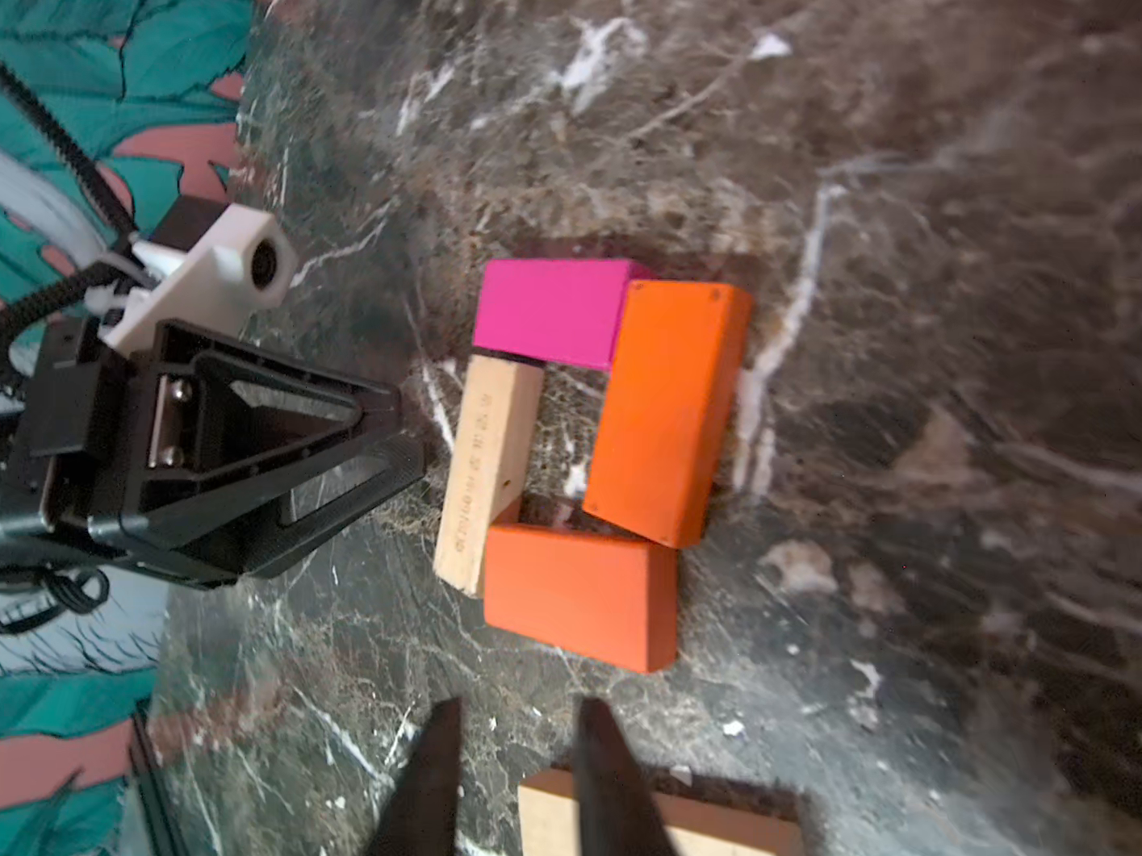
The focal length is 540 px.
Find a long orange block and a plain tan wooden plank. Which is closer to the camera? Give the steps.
Long orange block: at (668, 411), depth: about 13.5 cm
Plain tan wooden plank: at (488, 470), depth: about 17.9 cm
Comparison: 13.5 < 17.9
Answer: long orange block
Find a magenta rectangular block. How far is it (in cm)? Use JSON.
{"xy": [550, 311], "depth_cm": 16.6}
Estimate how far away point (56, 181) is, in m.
0.43
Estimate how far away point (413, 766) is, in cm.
7.5
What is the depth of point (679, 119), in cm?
15.7
